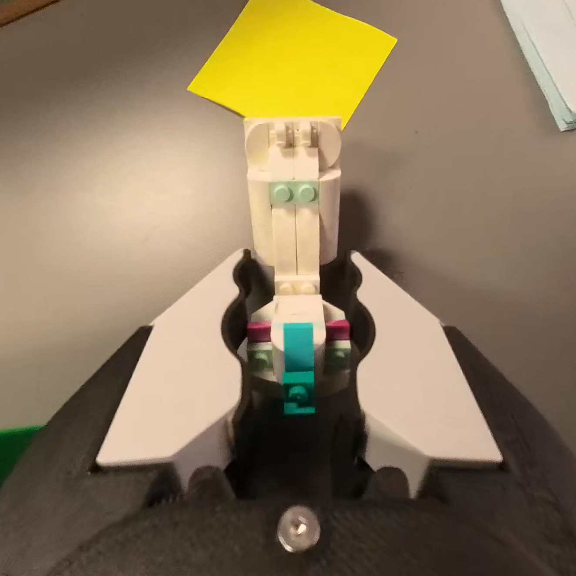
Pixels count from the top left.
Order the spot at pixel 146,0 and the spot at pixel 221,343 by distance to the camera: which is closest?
spot at pixel 221,343
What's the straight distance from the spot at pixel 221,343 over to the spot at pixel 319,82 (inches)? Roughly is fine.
6
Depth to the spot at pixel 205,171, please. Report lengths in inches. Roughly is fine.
7
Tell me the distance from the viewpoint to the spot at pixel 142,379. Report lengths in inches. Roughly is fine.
3
